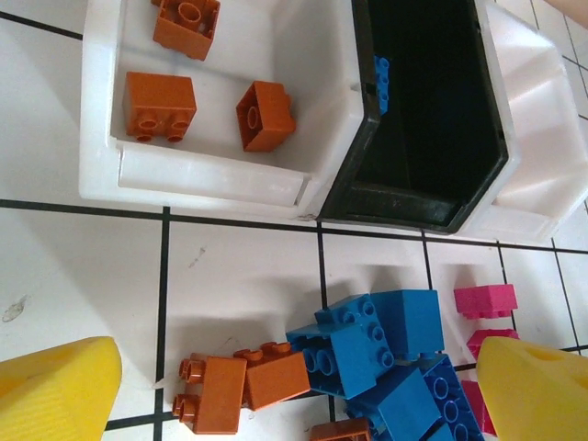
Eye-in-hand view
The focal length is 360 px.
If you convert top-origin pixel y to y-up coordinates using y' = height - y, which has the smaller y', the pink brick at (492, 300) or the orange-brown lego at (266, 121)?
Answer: The pink brick
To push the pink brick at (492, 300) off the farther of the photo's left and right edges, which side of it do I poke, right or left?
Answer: Right
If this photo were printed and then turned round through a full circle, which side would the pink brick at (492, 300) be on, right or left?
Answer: Right
